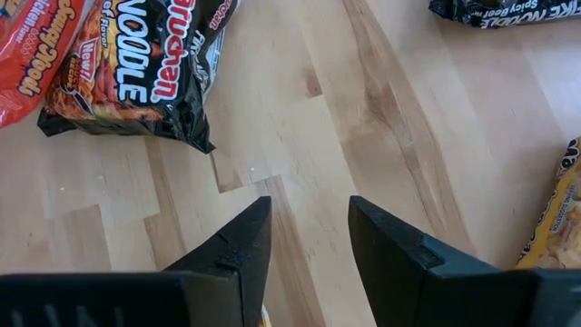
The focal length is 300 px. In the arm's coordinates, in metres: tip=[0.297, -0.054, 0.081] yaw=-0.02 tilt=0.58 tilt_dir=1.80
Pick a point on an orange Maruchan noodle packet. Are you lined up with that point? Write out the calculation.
Orange Maruchan noodle packet: pixel (39, 22)
Going straight down, the gripper lands at: (325, 218)
Error right in the image ≈ -0.147 m
Error up in the image ≈ 0.100 m
Image right, in the arm's axes = (cos(yaw), sin(yaw)) = (cos(-0.02), sin(-0.02)) = (1.000, -0.020)
Image up, in the arm's axes = (-sin(yaw), cos(yaw)) = (0.020, 1.000)
Move = error right × image right + error up × image up = -0.147 × (1.000, -0.020) + 0.100 × (0.020, 1.000) = (-0.145, 0.103) m
New position = tip + move = (0.297, -0.054) + (-0.145, 0.103) = (0.152, 0.049) m
Distance to move = √((-0.145)² + 0.103²) = 0.178 m
Lined up (within 0.02 m)? 0.178 ≥ 0.02, so no
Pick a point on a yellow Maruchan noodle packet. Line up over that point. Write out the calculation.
Yellow Maruchan noodle packet: pixel (551, 251)
Going straight down, the gripper lands at: (325, 218)
Error right in the image ≈ 0.115 m
Error up in the image ≈ -0.017 m
Image right, in the arm's axes = (cos(yaw), sin(yaw)) = (cos(-0.02), sin(-0.02)) = (1.000, -0.020)
Image up, in the arm's axes = (-sin(yaw), cos(yaw)) = (0.020, 1.000)
Move = error right × image right + error up × image up = 0.115 × (1.000, -0.020) + (-0.017) × (0.020, 1.000) = (0.115, -0.019) m
New position = tip + move = (0.297, -0.054) + (0.115, -0.019) = (0.412, -0.073) m
Distance to move = √(0.115² + (-0.019)²) = 0.117 m
Lined up to begin with (within 0.02 m)? 0.117 ≥ 0.02, so no
